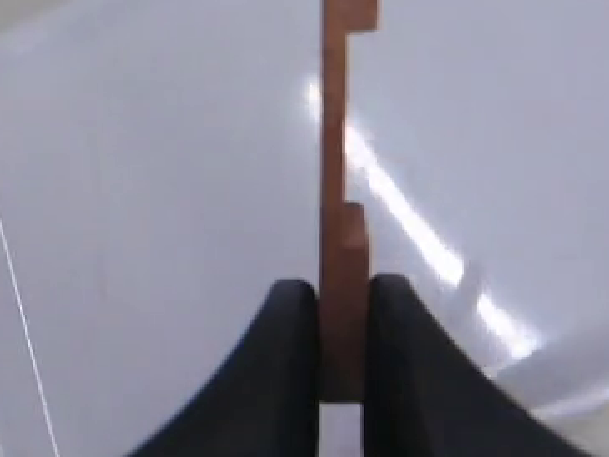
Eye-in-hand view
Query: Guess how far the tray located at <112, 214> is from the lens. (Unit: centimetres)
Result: 28.9 cm.
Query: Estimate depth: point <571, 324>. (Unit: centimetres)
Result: 24.8 cm.
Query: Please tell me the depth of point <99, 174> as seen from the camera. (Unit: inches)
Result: 11.5 in.
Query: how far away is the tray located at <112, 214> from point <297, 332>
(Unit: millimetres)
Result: 202 mm.
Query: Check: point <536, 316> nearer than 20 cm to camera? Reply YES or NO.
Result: NO.
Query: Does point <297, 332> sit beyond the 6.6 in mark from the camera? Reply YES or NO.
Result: NO.
